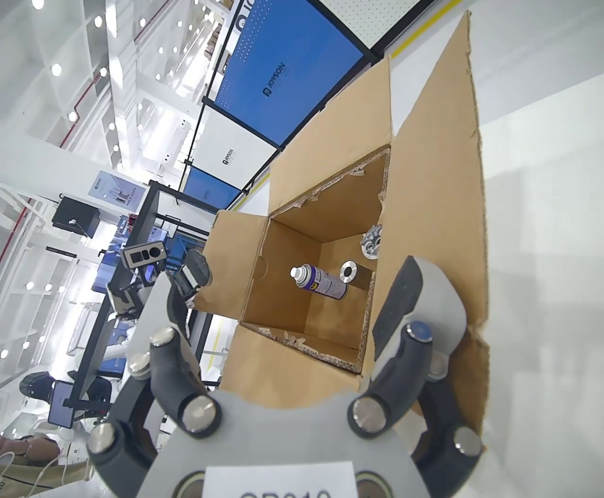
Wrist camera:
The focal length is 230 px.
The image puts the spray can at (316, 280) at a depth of forty centimetres.
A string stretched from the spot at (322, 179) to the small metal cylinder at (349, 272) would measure sixteen centimetres.
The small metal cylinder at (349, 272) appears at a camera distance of thirty-eight centimetres.
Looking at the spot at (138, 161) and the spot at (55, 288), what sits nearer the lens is the spot at (55, 288).
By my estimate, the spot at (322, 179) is thirty-three centimetres from the camera.
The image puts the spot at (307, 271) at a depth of forty centimetres.
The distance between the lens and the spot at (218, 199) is three hundred ninety centimetres.
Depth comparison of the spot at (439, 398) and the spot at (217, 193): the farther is the spot at (217, 193).
